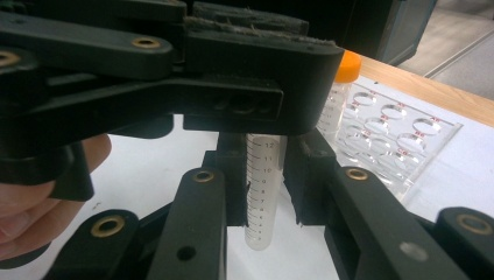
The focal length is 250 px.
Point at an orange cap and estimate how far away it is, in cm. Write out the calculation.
Pixel: (348, 70)
Edges: (344, 82), (354, 52)
Size in pixels = sqrt((354 - 344)^2 + (82 - 52)^2) = 32 px
Real size: about 1.9 cm
Depth = focal length * real size / size in pixels = 250 * 1.9 / 32 = 14.8 cm
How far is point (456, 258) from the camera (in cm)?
6.4
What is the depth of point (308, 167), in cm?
8.5
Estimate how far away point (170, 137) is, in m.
0.285
